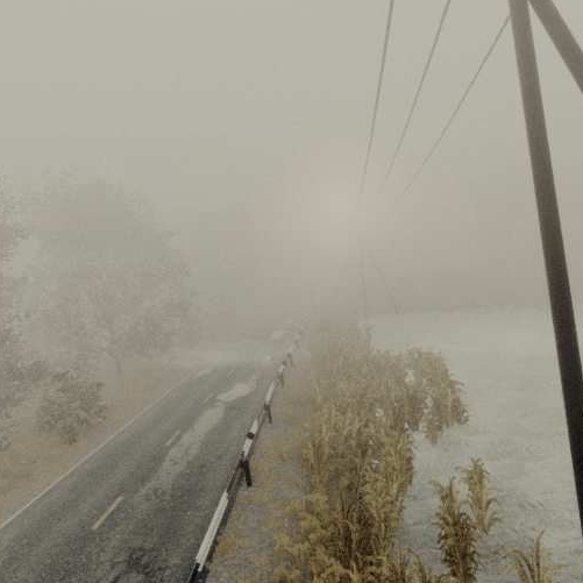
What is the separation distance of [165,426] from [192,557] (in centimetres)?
946

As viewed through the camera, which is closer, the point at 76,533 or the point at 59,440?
the point at 76,533

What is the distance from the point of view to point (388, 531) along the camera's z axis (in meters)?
8.99

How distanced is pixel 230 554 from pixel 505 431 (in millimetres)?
11074

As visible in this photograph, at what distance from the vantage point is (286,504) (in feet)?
37.3

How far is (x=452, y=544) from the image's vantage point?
26.4ft

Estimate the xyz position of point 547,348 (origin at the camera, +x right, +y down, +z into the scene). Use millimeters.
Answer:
(16157, 3531, 24811)

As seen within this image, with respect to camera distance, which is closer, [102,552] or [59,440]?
[102,552]

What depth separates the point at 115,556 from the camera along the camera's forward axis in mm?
9731

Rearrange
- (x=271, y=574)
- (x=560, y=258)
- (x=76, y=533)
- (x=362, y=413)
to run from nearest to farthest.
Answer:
(x=560, y=258)
(x=271, y=574)
(x=76, y=533)
(x=362, y=413)

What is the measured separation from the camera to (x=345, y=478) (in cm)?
1200

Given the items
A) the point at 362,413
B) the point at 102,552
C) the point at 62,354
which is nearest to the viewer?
the point at 102,552

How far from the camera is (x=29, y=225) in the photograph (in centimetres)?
2704

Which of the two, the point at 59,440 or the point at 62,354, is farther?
the point at 62,354

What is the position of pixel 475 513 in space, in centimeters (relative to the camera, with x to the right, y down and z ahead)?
(451, 546, 985)

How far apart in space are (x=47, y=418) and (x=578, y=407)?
1030 inches
